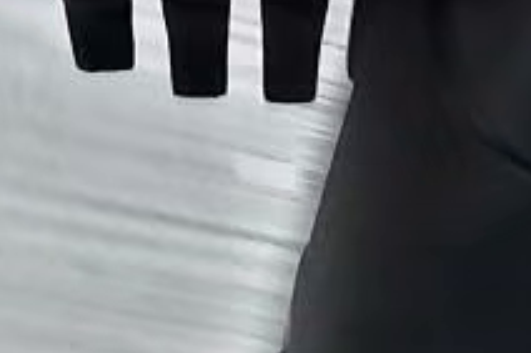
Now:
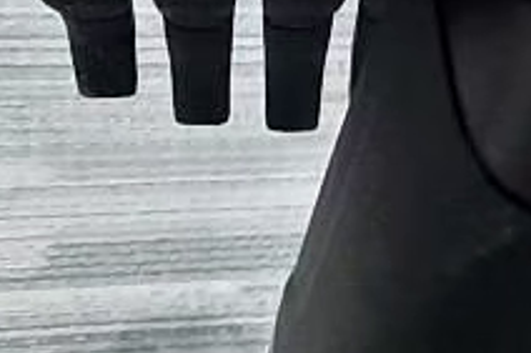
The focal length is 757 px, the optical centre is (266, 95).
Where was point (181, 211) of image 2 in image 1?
out of view
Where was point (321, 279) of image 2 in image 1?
on the gripper
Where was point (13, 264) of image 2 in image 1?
out of view
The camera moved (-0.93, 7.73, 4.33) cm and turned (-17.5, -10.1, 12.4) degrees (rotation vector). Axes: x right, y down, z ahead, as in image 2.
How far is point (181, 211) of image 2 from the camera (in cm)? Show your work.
Same point in image 1: out of view, so can't triangulate
Depth ≈ 56.3 cm
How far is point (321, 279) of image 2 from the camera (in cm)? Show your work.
Same point in image 1: it moves with the camera, so can't triangulate
Depth ≈ 7.7 cm
